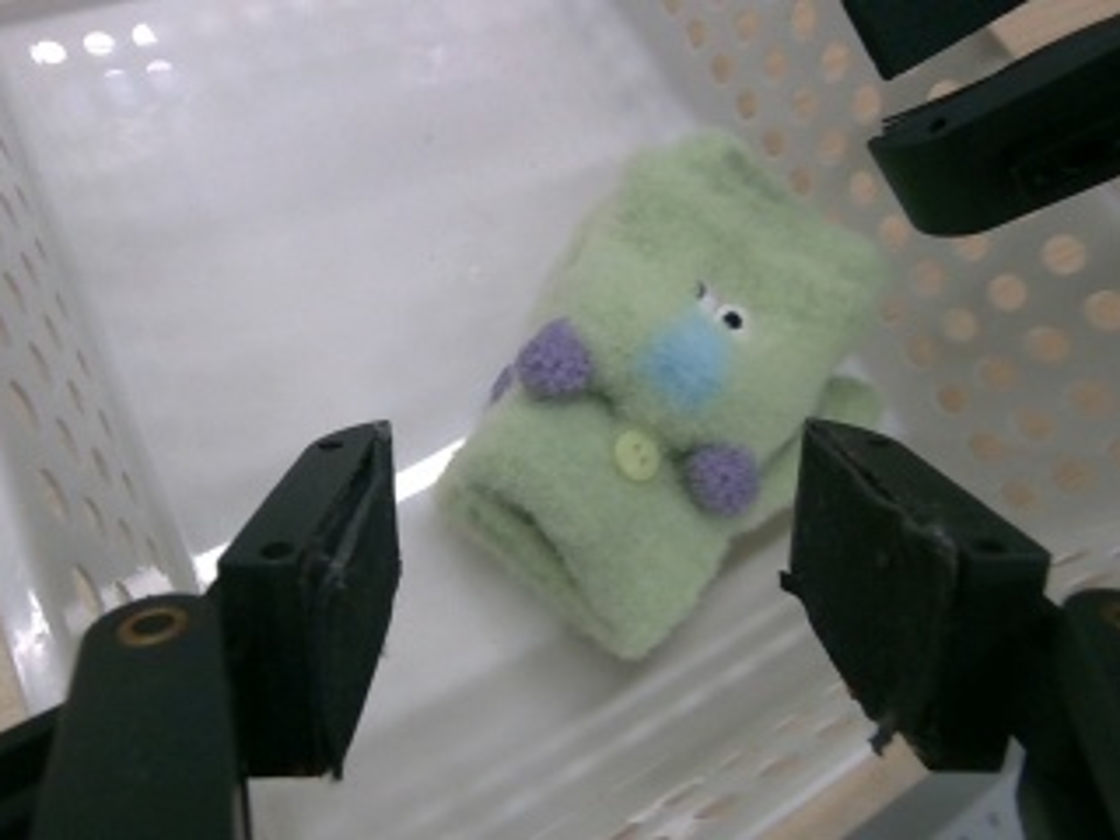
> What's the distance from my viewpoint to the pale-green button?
Approximately 16.4cm
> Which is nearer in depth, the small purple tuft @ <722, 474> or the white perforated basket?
The small purple tuft
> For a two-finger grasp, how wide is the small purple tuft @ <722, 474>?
Approximately 1.5cm
